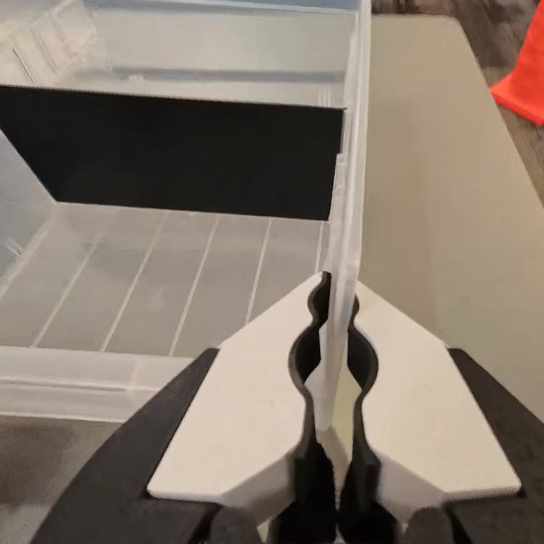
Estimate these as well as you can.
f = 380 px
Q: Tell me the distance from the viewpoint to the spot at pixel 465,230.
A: ~27.4 centimeters
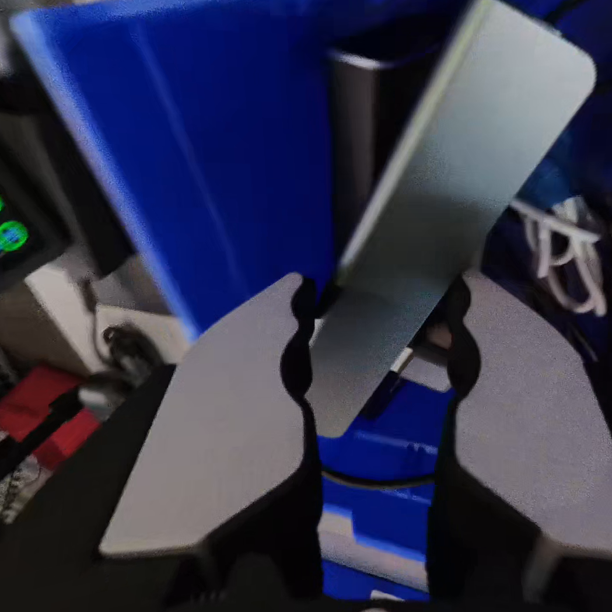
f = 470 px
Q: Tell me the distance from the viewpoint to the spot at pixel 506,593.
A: ~5.2 centimeters
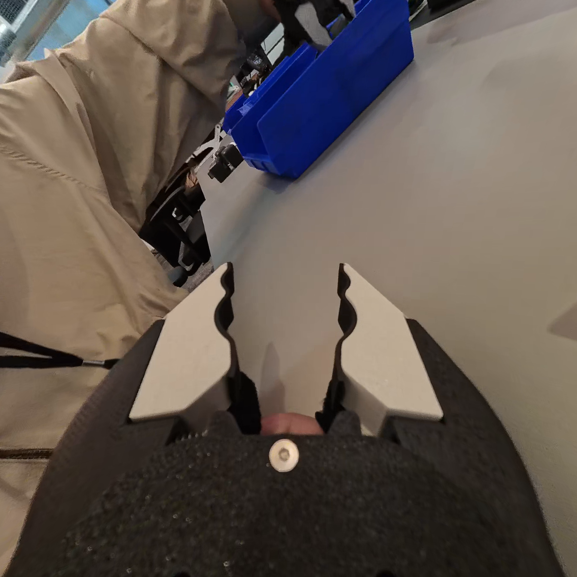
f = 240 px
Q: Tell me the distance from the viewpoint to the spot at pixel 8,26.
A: ~274.1 centimeters
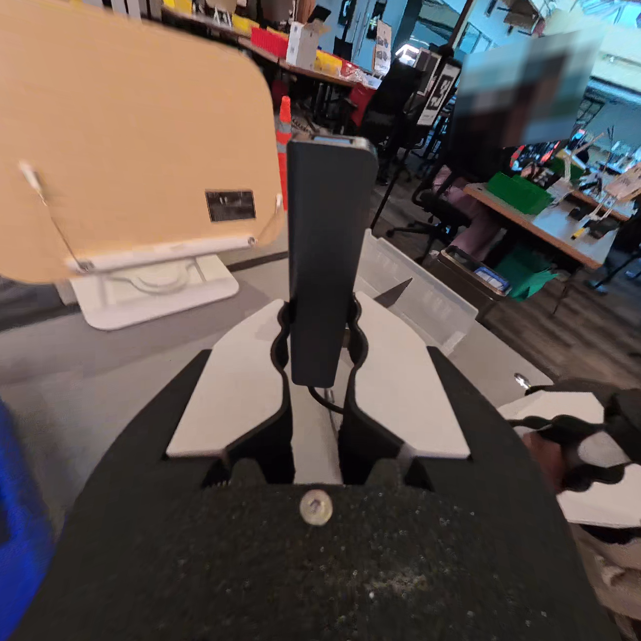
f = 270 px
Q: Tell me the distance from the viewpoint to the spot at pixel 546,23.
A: ~444.0 centimeters
